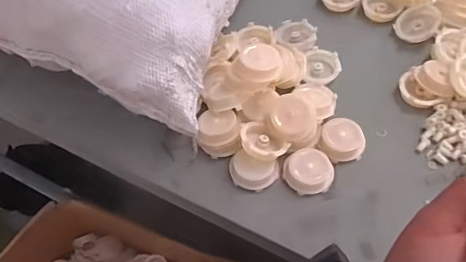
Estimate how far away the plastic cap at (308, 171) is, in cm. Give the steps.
Opposite edges: (281, 173), (334, 173)
Real size: about 6.3 cm
Apparent size = 334 - 281 = 53 px
Focal length: about 430 px
Depth = focal length * real size / apparent size = 430 * 6.3 / 53 = 51.1 cm
